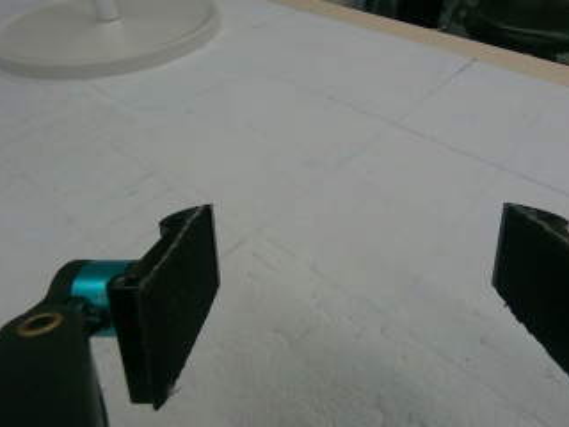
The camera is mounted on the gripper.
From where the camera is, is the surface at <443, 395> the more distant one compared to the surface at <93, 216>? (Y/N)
N
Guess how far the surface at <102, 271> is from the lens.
3.1 in
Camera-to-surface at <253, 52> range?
13.4 in
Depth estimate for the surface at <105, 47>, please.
13.2 in
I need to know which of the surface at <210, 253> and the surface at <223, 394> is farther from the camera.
The surface at <223, 394>
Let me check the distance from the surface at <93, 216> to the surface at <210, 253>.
5.1 in
